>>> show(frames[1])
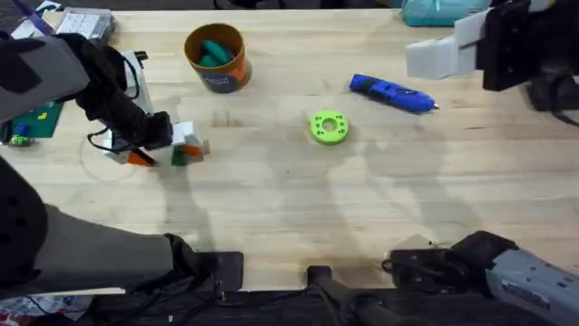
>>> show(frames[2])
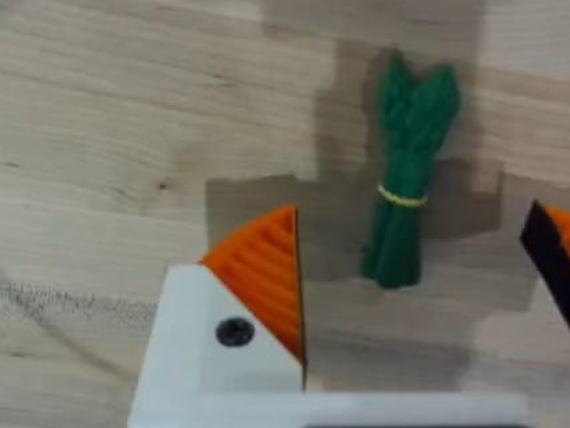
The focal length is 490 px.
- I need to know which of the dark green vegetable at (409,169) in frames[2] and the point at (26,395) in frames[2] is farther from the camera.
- The point at (26,395) in frames[2]
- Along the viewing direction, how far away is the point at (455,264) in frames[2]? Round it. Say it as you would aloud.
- Eighteen centimetres
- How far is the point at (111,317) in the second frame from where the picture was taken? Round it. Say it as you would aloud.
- Nineteen centimetres
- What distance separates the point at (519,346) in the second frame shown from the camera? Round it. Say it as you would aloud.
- Nineteen centimetres
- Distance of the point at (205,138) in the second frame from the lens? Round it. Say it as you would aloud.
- Sixteen centimetres
